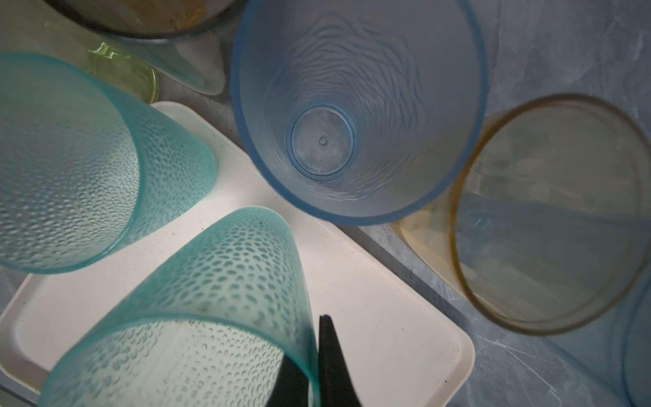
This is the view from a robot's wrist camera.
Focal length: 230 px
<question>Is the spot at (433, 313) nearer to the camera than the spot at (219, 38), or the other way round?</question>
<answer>spot at (219, 38)</answer>
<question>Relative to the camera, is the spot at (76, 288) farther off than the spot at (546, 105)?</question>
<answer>yes</answer>
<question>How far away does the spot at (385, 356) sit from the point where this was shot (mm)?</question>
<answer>234</answer>
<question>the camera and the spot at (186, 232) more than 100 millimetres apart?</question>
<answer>yes</answer>
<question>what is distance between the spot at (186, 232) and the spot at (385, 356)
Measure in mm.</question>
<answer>226</answer>
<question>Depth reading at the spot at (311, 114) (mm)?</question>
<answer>206</answer>
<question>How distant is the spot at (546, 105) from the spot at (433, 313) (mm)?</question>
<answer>211</answer>
